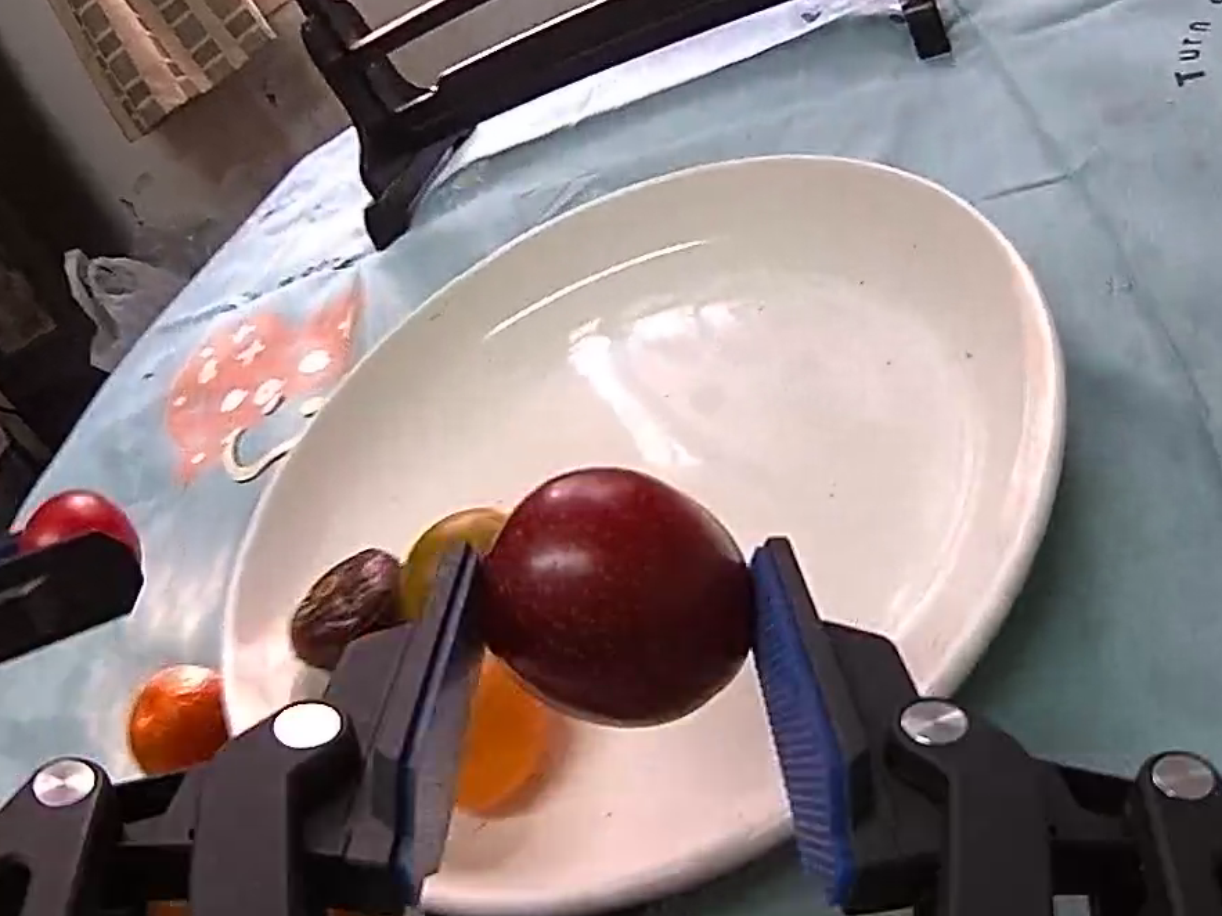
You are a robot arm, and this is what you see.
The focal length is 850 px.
**Question:** From the camera's view, which way should the brown wrinkled fruit at (354, 597) be slid if it is meant to get closer to the dark maroon plum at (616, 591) sideways: right or left?
**Answer:** right

**Question:** A lid slides in horizontally and hides the dark maroon plum only after hiding the brown wrinkled fruit at (354, 597). From which side of the image does it enter: left or right?
**Answer:** left

